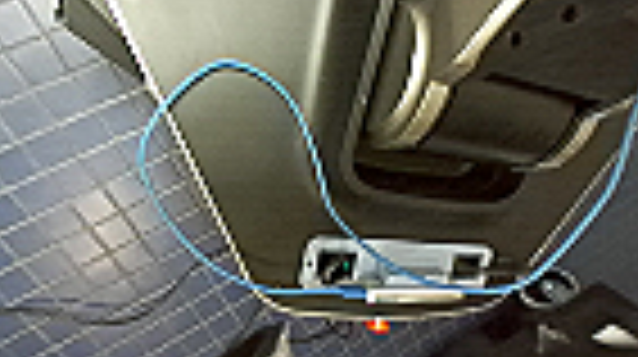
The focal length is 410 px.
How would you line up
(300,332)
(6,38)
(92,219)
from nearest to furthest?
1. (6,38)
2. (92,219)
3. (300,332)

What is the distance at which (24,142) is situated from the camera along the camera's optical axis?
0.559 m

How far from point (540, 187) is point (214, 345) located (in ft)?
2.059

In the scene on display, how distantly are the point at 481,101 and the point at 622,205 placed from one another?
1.007m

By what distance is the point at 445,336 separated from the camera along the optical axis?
0.956 m

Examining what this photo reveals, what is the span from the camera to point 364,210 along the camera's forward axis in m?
0.373

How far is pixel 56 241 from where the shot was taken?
614mm

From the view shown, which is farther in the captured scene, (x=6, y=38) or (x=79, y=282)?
(x=79, y=282)

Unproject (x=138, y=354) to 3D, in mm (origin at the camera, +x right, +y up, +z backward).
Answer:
(-318, -311, -719)

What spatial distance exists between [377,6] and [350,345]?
0.757 meters

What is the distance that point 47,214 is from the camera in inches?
23.51

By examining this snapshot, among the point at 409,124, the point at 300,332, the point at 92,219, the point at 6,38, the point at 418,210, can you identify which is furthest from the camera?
the point at 300,332

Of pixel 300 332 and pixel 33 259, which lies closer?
pixel 33 259

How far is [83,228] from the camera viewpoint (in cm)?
62.1

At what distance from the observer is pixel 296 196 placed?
1.144ft

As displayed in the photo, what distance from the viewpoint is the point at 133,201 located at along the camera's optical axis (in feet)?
2.075

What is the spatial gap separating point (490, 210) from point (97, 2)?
37.2 centimetres

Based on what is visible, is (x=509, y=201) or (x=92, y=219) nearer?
(x=509, y=201)

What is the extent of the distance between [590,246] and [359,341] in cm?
66.7

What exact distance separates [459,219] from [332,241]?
140mm

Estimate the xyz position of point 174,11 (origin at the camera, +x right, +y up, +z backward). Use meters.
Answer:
(-0.102, 0.118, -0.291)

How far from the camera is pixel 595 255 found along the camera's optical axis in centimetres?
105.0

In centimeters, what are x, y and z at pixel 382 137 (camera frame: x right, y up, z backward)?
(4.8, 3.1, -30.5)
